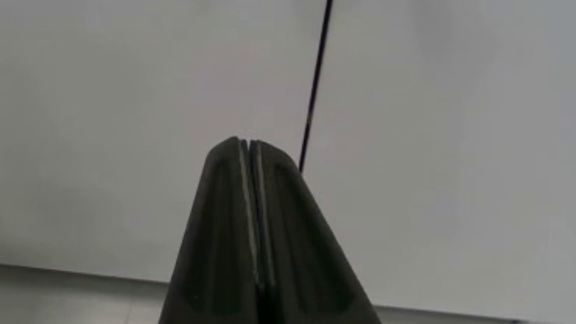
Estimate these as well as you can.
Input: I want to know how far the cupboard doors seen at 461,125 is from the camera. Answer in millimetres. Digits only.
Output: 427
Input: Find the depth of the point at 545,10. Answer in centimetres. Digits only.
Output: 35.0
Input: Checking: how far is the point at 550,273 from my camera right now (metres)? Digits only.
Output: 0.599
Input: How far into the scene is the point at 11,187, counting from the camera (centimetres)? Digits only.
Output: 48.7
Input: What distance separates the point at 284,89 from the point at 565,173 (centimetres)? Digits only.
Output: 25.8
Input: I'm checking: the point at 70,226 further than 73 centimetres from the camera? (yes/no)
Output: No
